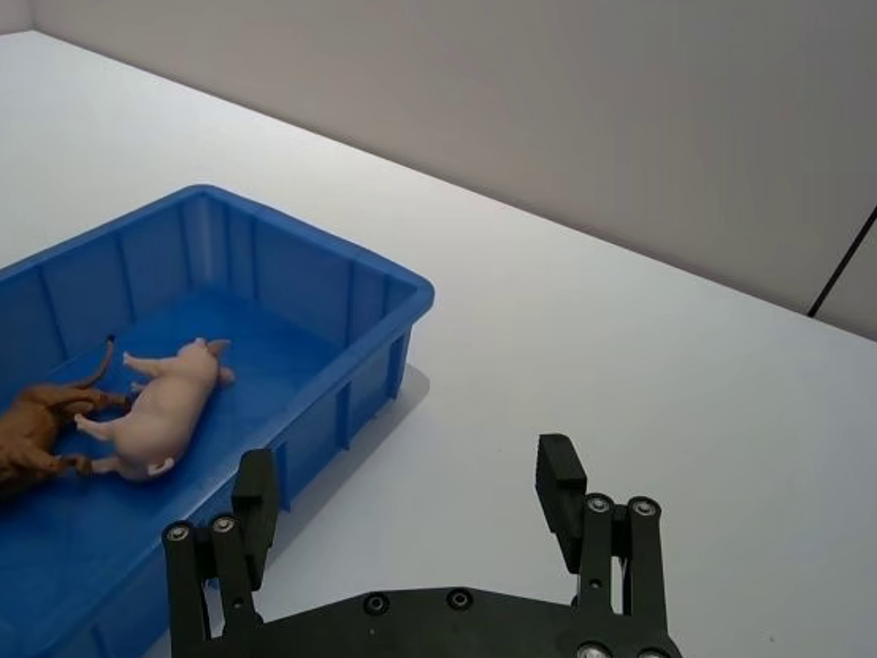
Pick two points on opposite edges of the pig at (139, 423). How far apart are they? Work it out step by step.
Real size ~ 8.6 cm
Edges: (102, 473), (203, 338)
Apparent size = sqrt((203 - 102)**2 + (473 - 338)**2) = 169 px
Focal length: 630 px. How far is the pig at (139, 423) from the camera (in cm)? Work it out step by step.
Distance = focal length * real size / apparent size = 630 * 8.6 / 169 = 32.1 cm
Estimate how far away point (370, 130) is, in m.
0.629
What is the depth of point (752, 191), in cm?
46.4
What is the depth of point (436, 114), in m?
0.581
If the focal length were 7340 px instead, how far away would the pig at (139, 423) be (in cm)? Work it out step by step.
Distance = focal length * real size / apparent size = 7340 * 8.6 / 169 = 373.5 cm
